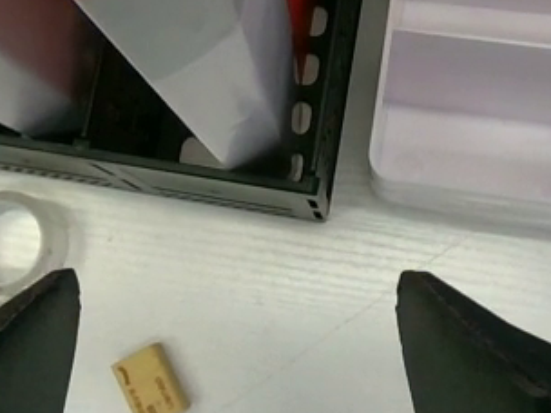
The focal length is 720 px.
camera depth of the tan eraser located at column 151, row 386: 31.2 centimeters.
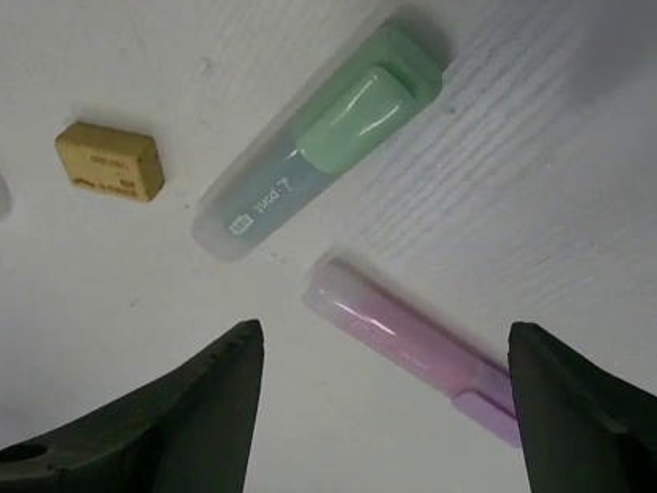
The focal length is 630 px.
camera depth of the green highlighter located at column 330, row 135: 17.4 centimeters.
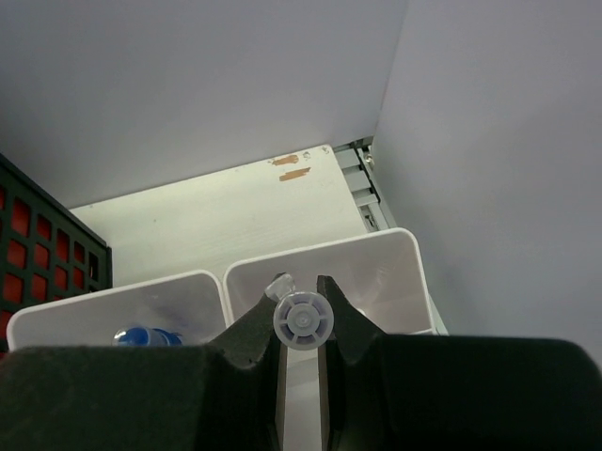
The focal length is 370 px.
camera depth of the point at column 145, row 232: 33.2 centimeters.
